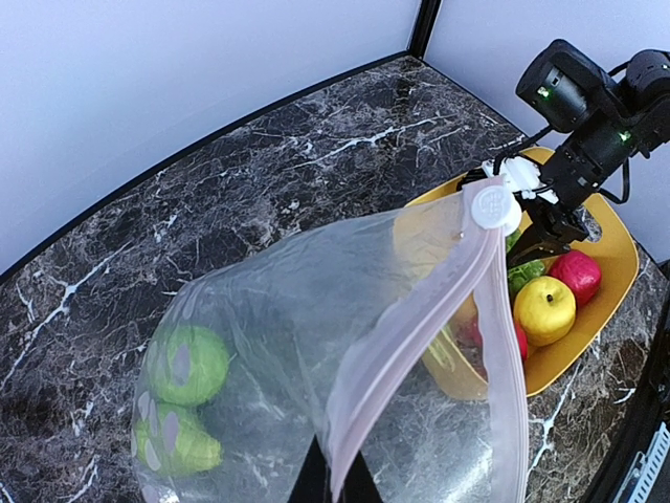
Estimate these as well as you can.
How much farther into the scene does the surface at <253, 245> lie than the surface at <538, 69>? No need to be exact. Write numbers in words.
Eighteen centimetres.
How far would I have to move to get from the surface at <406, 203> to the surface at <572, 95> in a straight line? No need to be exact. Write numbers in words.
Twenty-seven centimetres.
distance camera the surface at <572, 95>
No need to be exact. Write numbers in words.
Twenty-three centimetres.
does the surface at <576, 293> exceed 10 centimetres in distance from the camera
Yes or no?
Yes.
